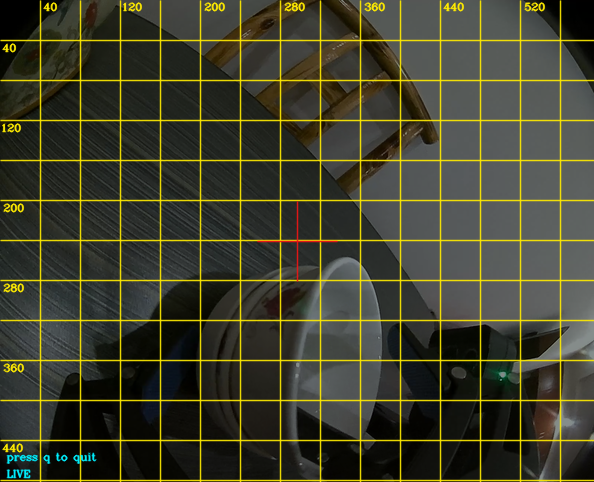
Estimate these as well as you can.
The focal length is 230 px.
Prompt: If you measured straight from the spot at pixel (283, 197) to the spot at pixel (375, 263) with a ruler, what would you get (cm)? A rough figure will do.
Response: About 21 cm

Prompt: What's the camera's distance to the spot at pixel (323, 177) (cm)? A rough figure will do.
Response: About 29 cm

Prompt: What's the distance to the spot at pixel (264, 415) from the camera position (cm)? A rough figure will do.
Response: About 7 cm

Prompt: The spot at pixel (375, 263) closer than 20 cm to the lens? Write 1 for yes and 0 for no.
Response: 0

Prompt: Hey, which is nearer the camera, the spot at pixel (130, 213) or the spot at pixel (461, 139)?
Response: The spot at pixel (130, 213)

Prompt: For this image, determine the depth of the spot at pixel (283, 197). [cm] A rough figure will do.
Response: About 23 cm

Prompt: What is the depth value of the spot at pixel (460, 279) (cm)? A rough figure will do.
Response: About 71 cm

